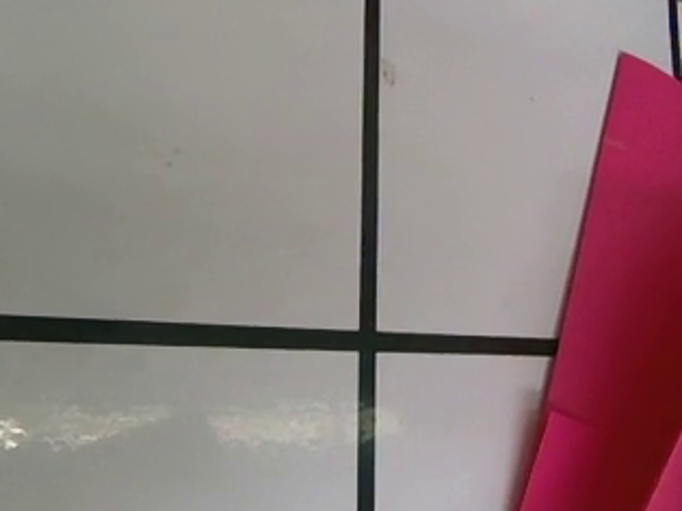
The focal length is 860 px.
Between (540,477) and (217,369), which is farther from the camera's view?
(540,477)

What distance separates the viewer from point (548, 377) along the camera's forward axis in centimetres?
19.1

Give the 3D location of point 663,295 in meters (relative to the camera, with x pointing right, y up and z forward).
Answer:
(0.082, -0.010, 0.213)

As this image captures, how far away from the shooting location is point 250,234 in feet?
0.52

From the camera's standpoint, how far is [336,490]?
0.528ft

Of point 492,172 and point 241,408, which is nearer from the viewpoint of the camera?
point 241,408

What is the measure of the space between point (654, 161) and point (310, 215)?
0.10 m

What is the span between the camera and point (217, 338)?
15.3 centimetres

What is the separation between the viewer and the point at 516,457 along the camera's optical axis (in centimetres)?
18.4

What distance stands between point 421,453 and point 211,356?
4.8cm

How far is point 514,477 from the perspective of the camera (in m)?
0.18

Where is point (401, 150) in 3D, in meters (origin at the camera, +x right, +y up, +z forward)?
(0.013, 0.022, 0.177)

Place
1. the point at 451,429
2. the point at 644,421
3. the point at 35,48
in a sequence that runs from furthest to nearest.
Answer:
1. the point at 644,421
2. the point at 451,429
3. the point at 35,48

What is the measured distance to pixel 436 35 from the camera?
7.32 inches

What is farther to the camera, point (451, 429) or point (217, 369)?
point (451, 429)

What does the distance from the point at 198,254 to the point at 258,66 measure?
0.04m

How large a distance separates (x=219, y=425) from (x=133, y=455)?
15mm

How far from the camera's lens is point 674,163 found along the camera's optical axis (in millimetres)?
222

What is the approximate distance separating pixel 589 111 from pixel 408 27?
5.6 centimetres

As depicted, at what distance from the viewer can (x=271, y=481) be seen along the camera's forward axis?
6.09 inches

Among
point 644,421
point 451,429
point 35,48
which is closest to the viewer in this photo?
point 35,48

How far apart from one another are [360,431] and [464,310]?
0.04 metres

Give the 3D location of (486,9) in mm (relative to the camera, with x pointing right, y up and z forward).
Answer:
(34, 57, 195)
